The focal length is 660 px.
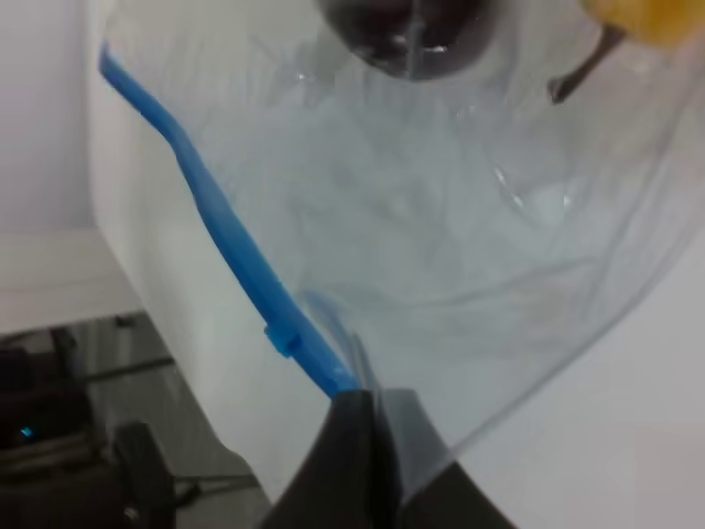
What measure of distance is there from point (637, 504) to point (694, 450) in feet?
0.103

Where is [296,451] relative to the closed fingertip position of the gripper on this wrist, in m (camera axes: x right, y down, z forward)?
(-0.039, 0.087, 0.311)

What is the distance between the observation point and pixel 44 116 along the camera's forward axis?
745 mm

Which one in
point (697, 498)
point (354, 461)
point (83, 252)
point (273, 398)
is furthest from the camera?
point (83, 252)

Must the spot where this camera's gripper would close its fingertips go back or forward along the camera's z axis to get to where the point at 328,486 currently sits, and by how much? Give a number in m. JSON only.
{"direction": "back", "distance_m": 0.034}

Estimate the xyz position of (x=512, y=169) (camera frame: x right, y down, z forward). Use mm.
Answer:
(63, -39, 259)

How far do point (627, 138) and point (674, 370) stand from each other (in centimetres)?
7.5

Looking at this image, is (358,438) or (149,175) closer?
(358,438)

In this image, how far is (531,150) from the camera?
9.84 inches

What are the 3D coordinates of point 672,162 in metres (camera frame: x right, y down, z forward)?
(0.099, -0.033, 0.207)

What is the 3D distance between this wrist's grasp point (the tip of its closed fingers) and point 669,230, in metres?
0.134

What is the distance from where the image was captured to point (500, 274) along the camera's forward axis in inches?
10.62

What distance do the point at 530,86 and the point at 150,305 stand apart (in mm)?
503

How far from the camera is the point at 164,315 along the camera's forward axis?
62.8cm

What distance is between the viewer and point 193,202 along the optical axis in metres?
0.530

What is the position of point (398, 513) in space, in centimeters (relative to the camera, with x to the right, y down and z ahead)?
(0.6, 3.1, 8.4)

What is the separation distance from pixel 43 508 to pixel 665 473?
0.489 metres

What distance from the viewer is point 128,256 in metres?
0.708

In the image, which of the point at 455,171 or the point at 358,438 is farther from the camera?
the point at 455,171

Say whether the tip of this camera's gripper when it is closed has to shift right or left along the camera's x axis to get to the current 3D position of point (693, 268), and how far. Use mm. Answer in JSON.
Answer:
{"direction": "right", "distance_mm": 96}

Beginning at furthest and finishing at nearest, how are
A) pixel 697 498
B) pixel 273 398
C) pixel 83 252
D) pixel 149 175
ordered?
pixel 83 252 → pixel 149 175 → pixel 273 398 → pixel 697 498

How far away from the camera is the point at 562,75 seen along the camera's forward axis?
234 millimetres

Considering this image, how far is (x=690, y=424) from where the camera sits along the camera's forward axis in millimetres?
203

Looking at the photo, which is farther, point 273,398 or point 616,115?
point 273,398

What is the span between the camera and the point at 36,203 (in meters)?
0.807

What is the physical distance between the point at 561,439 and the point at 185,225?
38.6 cm

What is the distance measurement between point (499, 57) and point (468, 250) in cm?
7.9
